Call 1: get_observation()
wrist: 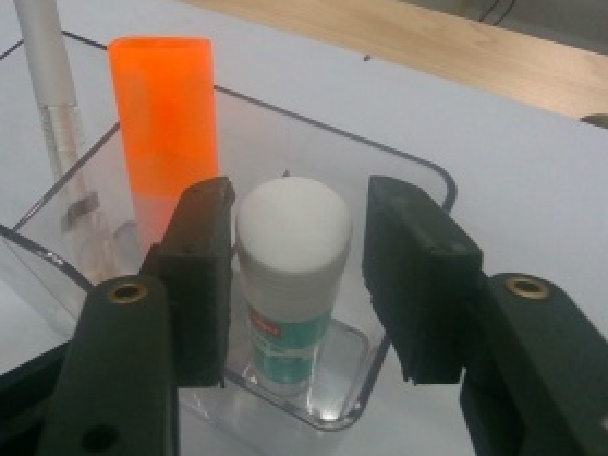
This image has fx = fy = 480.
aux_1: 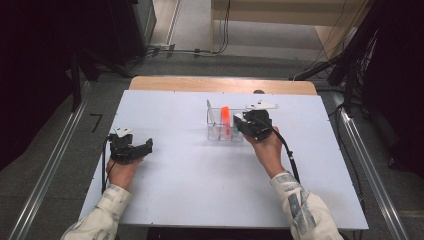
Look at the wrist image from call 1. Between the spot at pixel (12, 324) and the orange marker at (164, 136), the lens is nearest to the orange marker at (164, 136).
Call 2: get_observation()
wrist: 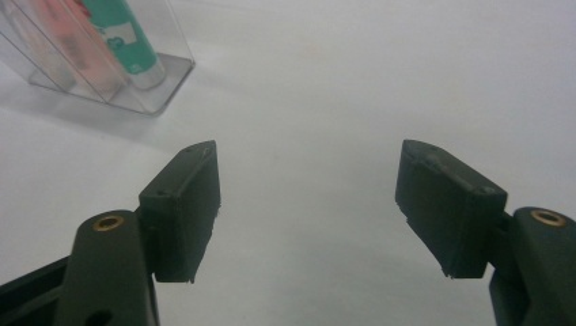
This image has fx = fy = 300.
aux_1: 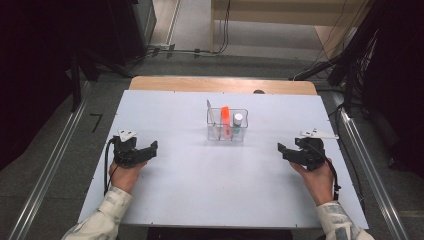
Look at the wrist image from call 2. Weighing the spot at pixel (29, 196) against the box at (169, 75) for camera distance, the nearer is the spot at pixel (29, 196).
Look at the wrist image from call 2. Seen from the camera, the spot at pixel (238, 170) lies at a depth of 18.2 cm.
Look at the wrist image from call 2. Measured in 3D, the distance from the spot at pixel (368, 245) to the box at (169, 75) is 18.3 cm.
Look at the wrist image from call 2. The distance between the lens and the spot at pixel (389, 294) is 14.3 cm.
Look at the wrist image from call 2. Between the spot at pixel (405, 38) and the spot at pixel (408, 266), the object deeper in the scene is the spot at pixel (405, 38).
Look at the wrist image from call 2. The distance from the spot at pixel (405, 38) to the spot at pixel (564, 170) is 13.5 cm.
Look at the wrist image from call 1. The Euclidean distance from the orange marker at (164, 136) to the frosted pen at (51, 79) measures 4.6 cm.
